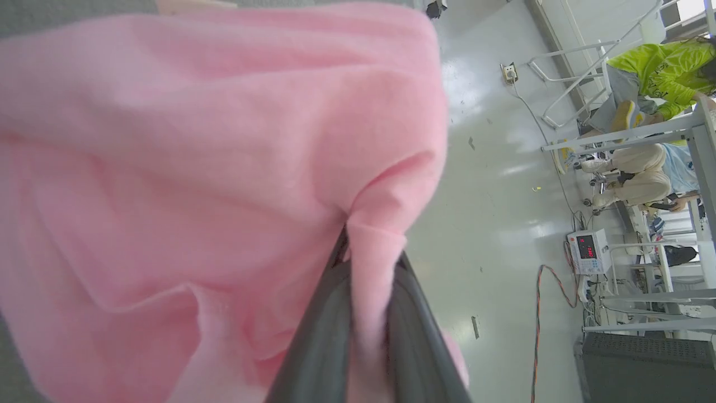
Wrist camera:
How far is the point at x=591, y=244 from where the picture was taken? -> 79.4 in.
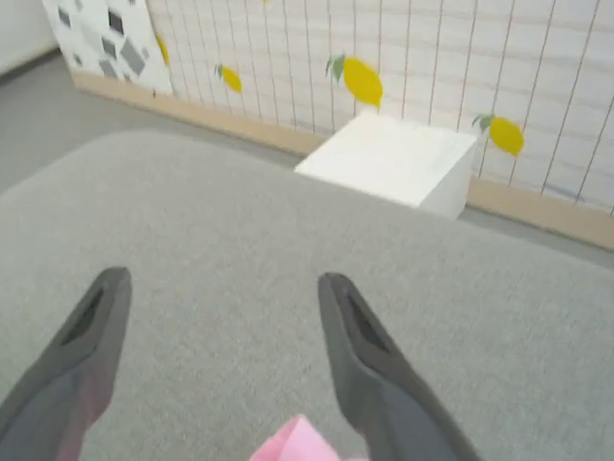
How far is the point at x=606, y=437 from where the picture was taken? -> 10.0 in.
